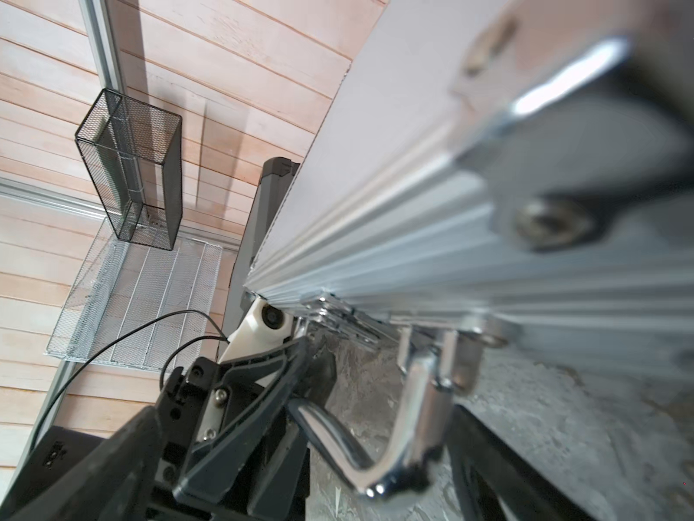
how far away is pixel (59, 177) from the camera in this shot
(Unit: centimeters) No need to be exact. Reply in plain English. In camera coordinates, pixel (59, 177) has a depth of 65 cm.
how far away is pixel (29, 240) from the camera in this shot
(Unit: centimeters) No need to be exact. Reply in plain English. In camera coordinates, pixel (29, 240) has a depth of 66 cm.
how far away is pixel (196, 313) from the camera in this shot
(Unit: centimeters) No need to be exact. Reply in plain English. In camera coordinates, pixel (196, 313) has a depth of 73 cm.
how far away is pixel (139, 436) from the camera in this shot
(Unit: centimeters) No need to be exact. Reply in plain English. In camera coordinates, pixel (139, 436) has a depth of 7 cm.
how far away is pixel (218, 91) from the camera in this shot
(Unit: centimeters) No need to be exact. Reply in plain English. In camera coordinates, pixel (218, 91) has a depth of 49 cm.
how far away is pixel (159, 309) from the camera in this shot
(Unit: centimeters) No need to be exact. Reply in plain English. In camera coordinates, pixel (159, 309) has a depth of 69 cm.
